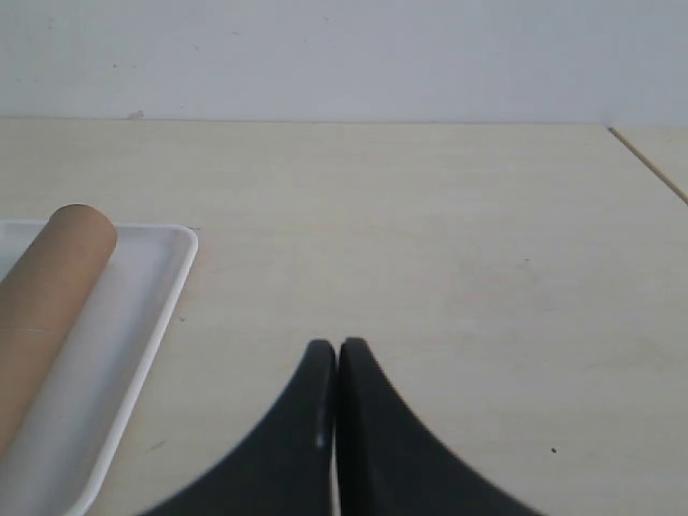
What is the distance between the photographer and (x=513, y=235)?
1.518 ft

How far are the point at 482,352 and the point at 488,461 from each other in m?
0.079

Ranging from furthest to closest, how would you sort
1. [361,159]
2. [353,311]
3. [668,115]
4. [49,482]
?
1. [668,115]
2. [361,159]
3. [353,311]
4. [49,482]

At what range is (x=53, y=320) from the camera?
316mm

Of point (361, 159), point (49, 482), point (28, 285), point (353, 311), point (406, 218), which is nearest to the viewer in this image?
point (49, 482)

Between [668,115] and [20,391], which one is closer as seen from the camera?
[20,391]

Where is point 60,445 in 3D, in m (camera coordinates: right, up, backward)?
(-0.154, -0.114, -0.292)

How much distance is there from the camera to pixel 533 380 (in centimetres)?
33.3

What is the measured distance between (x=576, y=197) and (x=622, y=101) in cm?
20.4

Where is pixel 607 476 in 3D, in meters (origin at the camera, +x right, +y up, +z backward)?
(0.140, -0.127, -0.282)

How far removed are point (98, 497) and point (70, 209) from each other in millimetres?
206

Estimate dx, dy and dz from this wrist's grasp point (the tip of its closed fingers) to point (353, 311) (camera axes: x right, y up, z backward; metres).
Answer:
(0.008, -0.022, -0.262)

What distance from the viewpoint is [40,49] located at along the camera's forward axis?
1.992ft

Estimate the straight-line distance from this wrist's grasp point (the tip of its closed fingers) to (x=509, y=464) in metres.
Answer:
0.210

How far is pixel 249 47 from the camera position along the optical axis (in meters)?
0.604

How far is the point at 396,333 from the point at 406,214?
153 millimetres

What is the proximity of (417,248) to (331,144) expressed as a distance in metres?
0.216

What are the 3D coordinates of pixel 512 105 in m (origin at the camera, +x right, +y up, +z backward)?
(0.205, 0.157, -0.644)

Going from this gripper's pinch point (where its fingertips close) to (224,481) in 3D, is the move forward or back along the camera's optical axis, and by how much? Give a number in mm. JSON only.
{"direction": "back", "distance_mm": 55}

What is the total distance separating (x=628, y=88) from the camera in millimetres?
630

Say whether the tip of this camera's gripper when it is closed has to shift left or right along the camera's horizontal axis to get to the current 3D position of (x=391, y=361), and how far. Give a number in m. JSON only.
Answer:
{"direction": "right", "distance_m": 0.032}

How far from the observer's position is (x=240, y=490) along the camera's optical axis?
2.47 inches

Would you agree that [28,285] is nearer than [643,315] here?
Yes

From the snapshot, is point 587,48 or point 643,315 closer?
point 643,315

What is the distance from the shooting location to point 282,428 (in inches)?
3.13

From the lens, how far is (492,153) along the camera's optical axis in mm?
594

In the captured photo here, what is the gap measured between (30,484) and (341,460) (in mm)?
249
